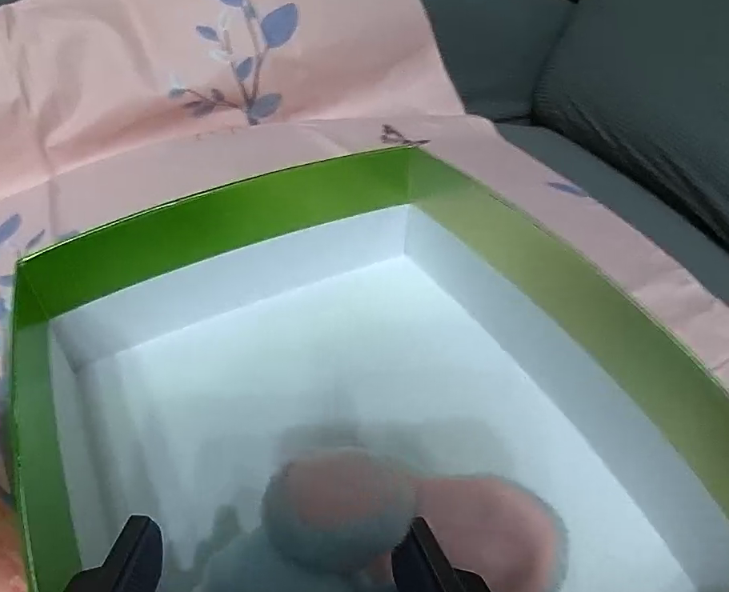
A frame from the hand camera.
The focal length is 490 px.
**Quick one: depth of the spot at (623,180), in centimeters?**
55.1

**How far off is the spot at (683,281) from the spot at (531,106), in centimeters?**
42.5

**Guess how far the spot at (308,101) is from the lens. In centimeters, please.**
51.8

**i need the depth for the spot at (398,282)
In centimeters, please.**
28.1

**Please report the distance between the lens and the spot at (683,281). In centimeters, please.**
36.6

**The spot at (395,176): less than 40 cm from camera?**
Yes.

